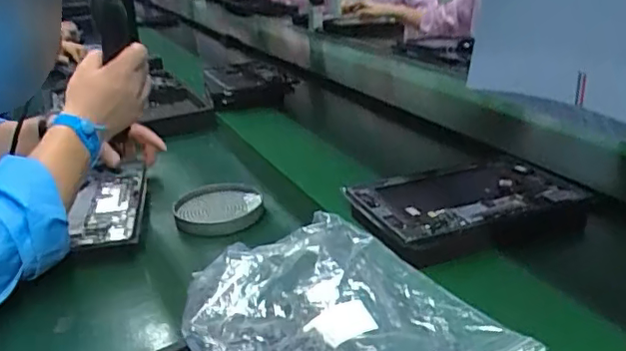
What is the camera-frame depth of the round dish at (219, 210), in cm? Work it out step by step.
Opposite edges: (173, 216), (264, 205)
Physical size parallel to the image plane ≈ 11.8 cm
Size in pixels = √((264 − 173)² + (216 − 205)²) = 92 px
Focal length ≈ 580 px
Depth = focal length × physical size / size in pixels = 580 × 11.8 / 92 = 74.4 cm
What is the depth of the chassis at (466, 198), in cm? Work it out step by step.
Opposite edges: (343, 188), (589, 199)
Physical size parallel to the image plane ≈ 31.3 cm
Size in pixels = √((589 − 343)² + (199 − 188)²) = 246 px
Depth = focal length × physical size / size in pixels = 580 × 31.3 / 246 = 73.8 cm
